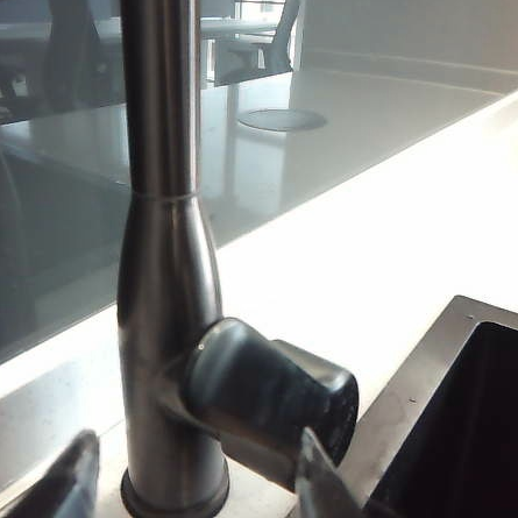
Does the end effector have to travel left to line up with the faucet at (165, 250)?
Yes.
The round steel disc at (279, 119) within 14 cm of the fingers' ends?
No.
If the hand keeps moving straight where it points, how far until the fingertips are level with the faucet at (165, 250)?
4 in.
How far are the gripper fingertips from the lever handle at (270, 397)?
3 in.
